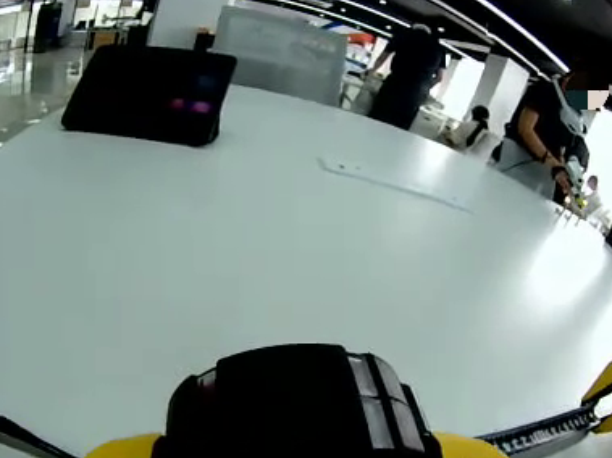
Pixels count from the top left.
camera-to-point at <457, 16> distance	4.27 meters.
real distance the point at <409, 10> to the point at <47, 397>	6.65 meters.
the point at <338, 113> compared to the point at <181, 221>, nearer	The point at <181, 221>.
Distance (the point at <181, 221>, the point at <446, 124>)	3.67 meters.
